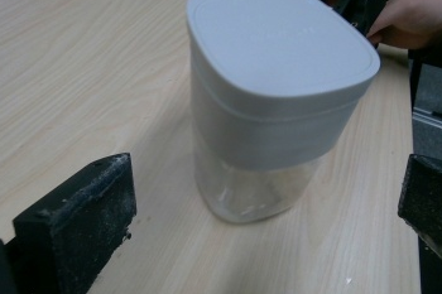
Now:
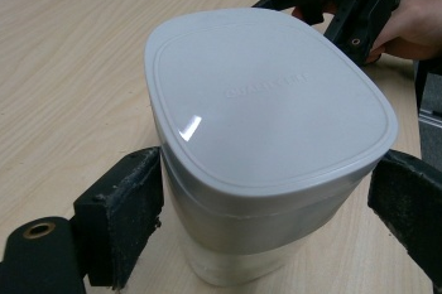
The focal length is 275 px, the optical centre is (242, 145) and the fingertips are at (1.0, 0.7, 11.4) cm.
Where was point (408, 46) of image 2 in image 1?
[402, 35]
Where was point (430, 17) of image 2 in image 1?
[420, 6]
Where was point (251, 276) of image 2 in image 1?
[260, 215]
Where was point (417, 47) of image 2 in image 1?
[411, 36]
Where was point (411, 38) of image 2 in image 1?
[403, 26]
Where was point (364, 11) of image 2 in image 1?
out of view
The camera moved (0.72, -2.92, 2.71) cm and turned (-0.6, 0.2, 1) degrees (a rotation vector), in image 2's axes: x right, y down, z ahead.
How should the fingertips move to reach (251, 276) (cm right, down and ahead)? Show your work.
Match in image 1: (260, 215)
Lens distortion: small
Without the rotation = (260, 215) rotated by (0.6, -0.2, -1) degrees = (260, 212)
Disparity in y = 212 − 276 = -64 px
Pixels from centre = 212 − 145 = 67 px
Depth = (focal length × move down − pixels from centre × move ahead) / disparity = (275 × (-2.92) − 67 × 2.71) / (-64) = (-803 − 181.57) / (-64) = -984.57 / (-64) = 15.4 cm
Right of the camera = (x − centre x) × depth / focal length = (251 − 242) × 15.4 / 275 = 0.5 cm
Down from the camera = (y − centre y) × depth / focal length = (276 − 145) × 15.4 / 275 = 7.3 cm
Offset = (right, down, depth) − fingertips = (0.5, 7.3, 15.4) − (1.0, 0.7, 11.4) = (-0.5, 6.6, 4.0) cm
Between the fingers? no
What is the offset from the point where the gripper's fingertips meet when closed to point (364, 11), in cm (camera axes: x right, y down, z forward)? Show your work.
Match in image 1: out of view, so can't triangulate
Estimated depth ≈ 20.1 cm
Right of the camera = (x − centre x) × depth / focal length = (364 − 242) × 20.1 / 275 = 8.9 cm
Down from the camera = (y − centre y) × depth / focal length = (11 − 145) × 20.1 / 275 = -9.8 cm
Offset = (right, down, depth) − fingertips = (8.9, -9.8, 20.1) − (1.0, 0.7, 11.4) = (7.9, -10.5, 8.7) cm
Between the fingers? no
